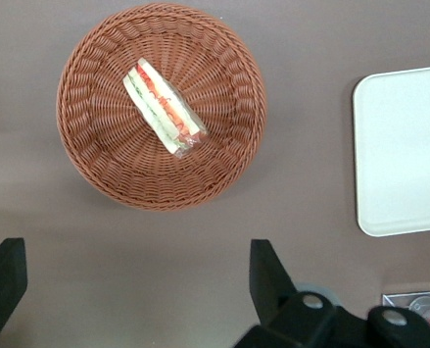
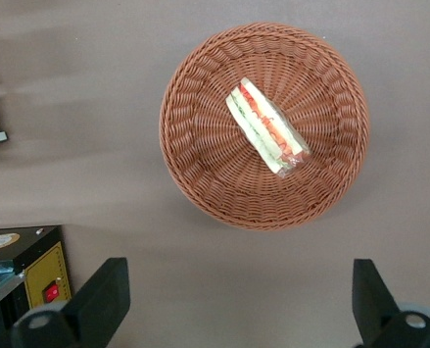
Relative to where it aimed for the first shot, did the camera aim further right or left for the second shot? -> left
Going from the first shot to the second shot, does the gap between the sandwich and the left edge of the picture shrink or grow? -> grow
